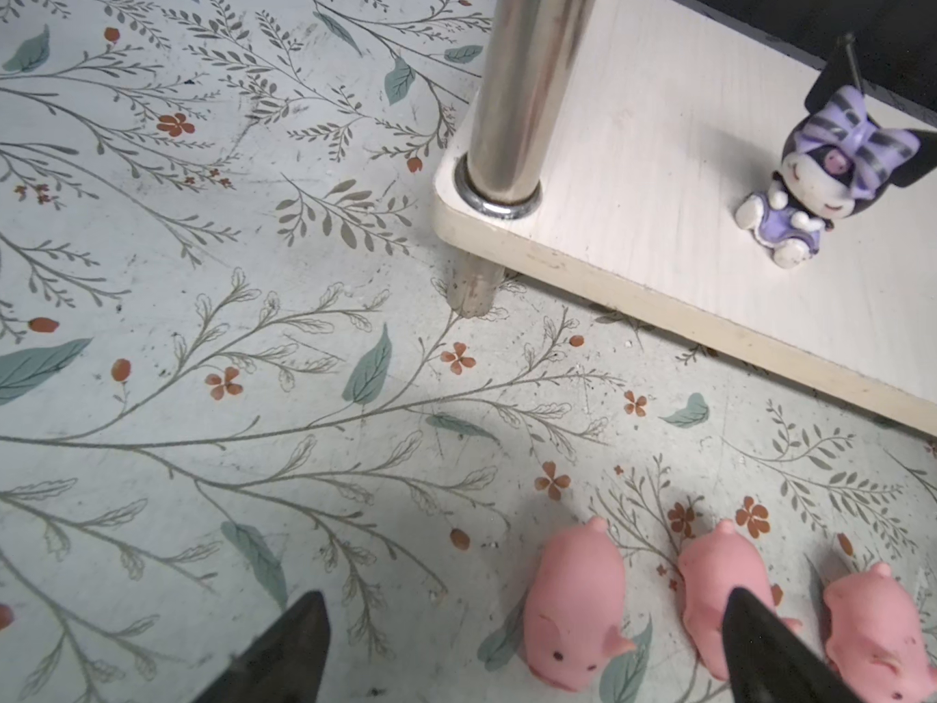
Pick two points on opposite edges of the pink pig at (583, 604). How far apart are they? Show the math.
Actual span ≈ 3.3 cm
Edge pixels: (524, 613), (623, 599)
Apparent span = √((623 - 524)² + (613 - 599)²) = 100 px
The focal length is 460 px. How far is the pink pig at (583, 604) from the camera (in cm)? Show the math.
Distance = focal length · actual span / apparent span = 460 · 3.3 / 100 = 15.2 cm
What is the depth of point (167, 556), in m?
0.143
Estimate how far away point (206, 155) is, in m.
0.210
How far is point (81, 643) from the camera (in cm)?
13.0
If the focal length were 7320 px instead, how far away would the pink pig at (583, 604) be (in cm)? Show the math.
Distance = focal length · actual span / apparent span = 7320 · 3.3 / 100 = 241.6 cm
